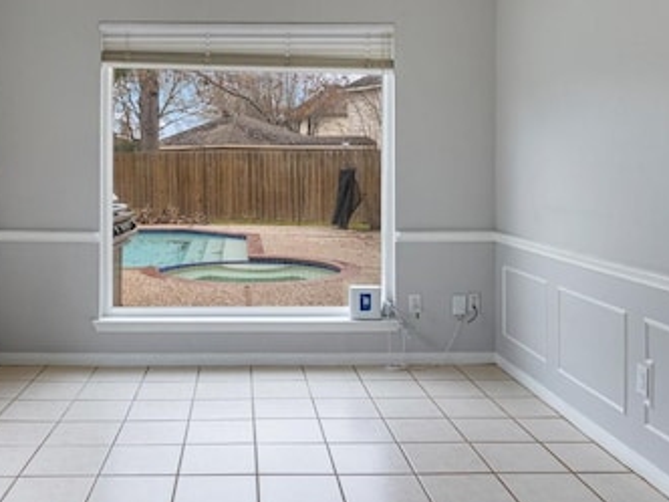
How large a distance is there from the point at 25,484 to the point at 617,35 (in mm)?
2987

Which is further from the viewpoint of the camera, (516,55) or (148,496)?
(516,55)

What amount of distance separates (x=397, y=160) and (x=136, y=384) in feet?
6.58

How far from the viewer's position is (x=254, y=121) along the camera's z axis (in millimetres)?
4036

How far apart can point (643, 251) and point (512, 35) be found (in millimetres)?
1590

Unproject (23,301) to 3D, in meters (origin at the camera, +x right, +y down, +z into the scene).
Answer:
(-1.88, 0.31, 3.80)

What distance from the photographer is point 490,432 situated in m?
3.23

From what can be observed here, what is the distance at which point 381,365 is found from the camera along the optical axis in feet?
13.5

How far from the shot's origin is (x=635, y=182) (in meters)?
2.80

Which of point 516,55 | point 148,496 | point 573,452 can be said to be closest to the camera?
point 148,496

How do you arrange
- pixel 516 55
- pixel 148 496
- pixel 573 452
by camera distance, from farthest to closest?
pixel 516 55 → pixel 573 452 → pixel 148 496

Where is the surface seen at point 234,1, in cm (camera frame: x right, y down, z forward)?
(-59, -149, 373)

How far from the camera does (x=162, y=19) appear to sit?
368cm

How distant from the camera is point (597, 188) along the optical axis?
3.06 m

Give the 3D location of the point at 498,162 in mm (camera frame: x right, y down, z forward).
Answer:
(962, -545, 4071)

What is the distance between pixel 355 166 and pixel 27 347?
230 cm

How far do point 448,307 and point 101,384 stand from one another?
82.2 inches

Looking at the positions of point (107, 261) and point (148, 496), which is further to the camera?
point (107, 261)

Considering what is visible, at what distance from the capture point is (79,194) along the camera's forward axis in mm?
3775

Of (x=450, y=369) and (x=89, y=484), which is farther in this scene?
(x=450, y=369)

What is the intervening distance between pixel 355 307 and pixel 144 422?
151 cm

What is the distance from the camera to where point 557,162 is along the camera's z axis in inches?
134

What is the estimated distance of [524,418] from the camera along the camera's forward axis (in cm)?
342
